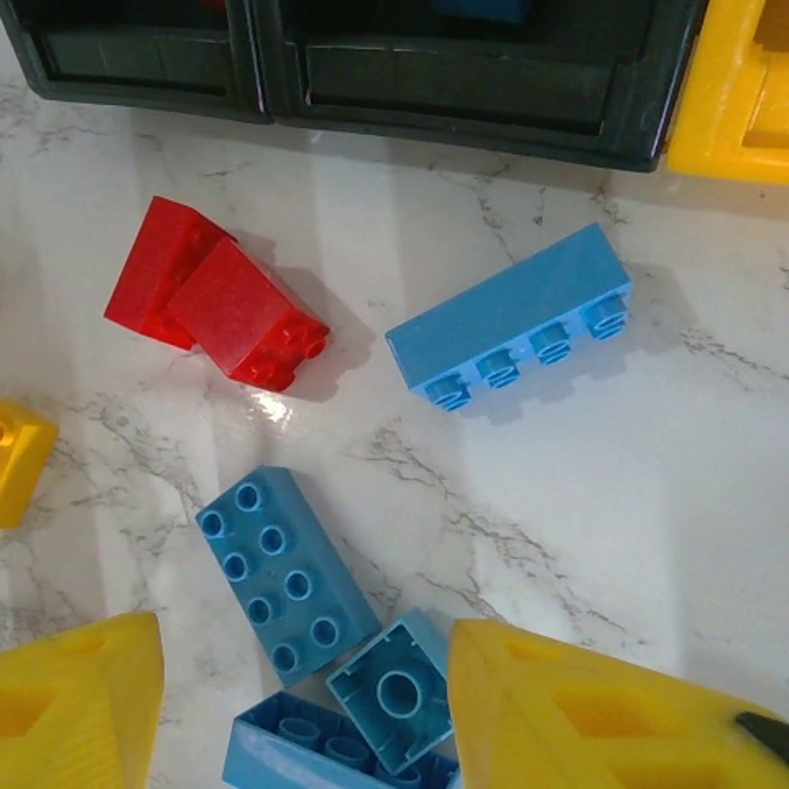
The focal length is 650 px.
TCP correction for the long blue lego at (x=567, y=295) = right: 6.8 centimeters / up: 2.6 centimeters
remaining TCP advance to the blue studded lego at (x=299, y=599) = 8.3 centimeters
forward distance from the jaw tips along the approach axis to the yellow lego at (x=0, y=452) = 15.9 centimeters
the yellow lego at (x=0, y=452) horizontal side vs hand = left
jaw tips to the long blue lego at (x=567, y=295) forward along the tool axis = 9.6 centimeters
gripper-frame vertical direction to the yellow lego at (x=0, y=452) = down
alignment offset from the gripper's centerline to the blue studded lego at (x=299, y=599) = left: 0.2 centimeters / down: 6.5 centimeters
